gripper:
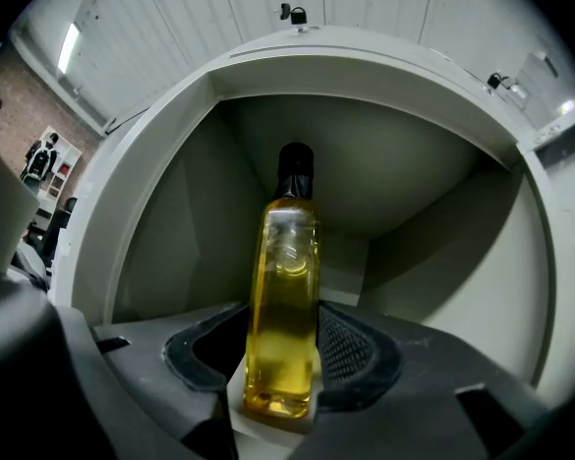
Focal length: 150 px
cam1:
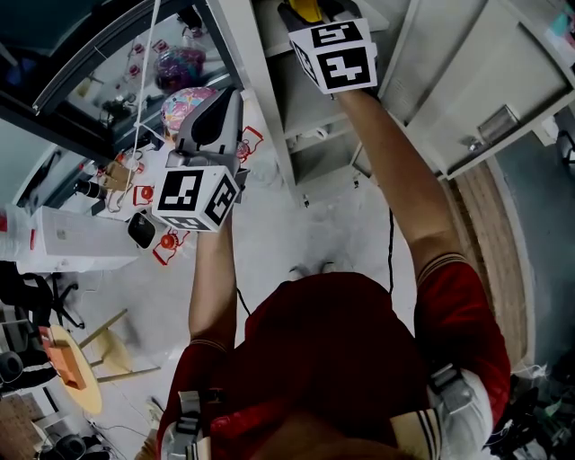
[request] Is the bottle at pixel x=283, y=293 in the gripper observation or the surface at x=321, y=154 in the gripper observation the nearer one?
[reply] bottle at pixel x=283, y=293 in the gripper observation
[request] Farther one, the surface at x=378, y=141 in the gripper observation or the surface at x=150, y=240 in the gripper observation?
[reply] surface at x=378, y=141 in the gripper observation
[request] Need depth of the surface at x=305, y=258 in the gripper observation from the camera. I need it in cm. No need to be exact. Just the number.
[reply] 9
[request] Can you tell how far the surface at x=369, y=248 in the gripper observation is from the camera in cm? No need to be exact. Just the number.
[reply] 39
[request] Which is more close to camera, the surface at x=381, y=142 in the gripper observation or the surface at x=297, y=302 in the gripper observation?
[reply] surface at x=297, y=302 in the gripper observation
